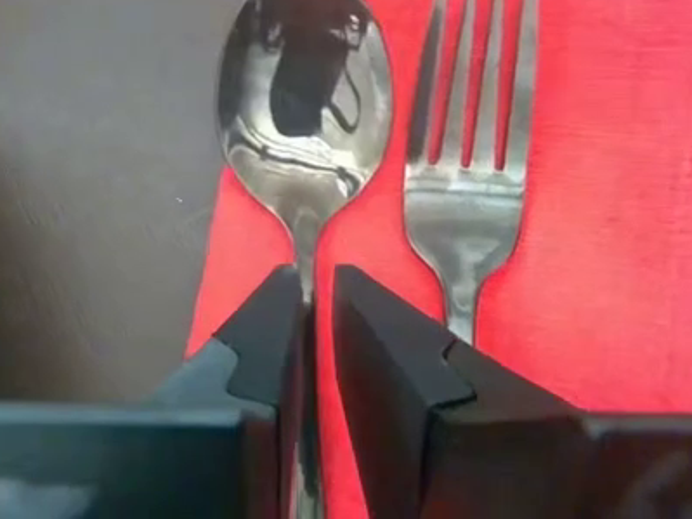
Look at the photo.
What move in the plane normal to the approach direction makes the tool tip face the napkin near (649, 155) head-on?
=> right: 67 millimeters / up: 26 millimeters
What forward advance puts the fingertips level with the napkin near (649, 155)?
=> 13 millimeters
